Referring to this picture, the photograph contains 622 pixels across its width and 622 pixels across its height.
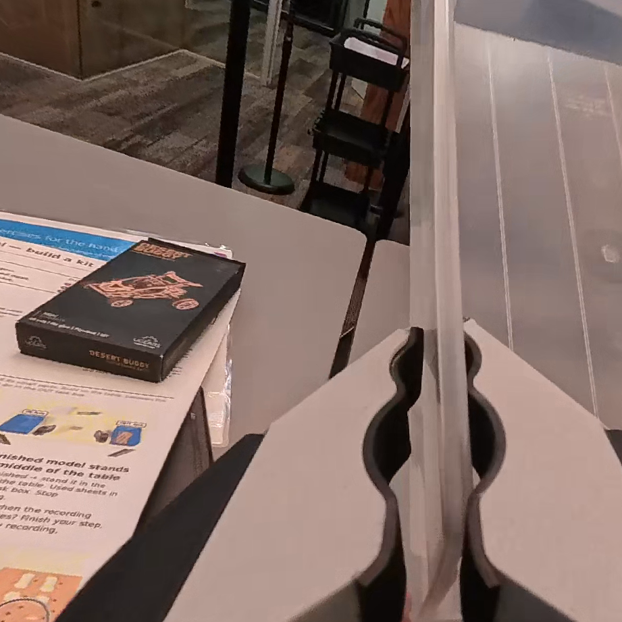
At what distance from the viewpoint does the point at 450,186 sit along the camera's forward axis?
132 millimetres

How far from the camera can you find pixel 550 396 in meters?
0.094

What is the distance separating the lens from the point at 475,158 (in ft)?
0.838

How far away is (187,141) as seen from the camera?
2848 mm

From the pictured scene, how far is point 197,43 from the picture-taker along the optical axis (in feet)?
14.733

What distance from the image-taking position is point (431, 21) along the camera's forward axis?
182 mm

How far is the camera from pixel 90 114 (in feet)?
9.265

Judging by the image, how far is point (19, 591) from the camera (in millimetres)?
248
